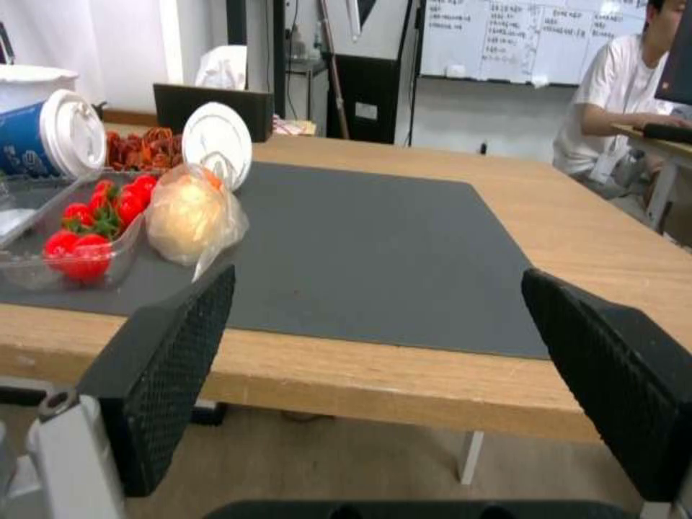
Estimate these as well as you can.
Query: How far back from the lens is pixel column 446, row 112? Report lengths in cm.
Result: 276.1 cm
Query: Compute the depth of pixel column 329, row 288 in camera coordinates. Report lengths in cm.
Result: 30.1 cm
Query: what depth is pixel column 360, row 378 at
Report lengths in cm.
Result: 22.1 cm
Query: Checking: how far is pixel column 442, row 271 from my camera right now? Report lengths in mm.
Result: 337 mm
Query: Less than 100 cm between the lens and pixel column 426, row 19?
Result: No
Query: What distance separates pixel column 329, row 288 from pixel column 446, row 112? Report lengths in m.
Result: 2.745 m
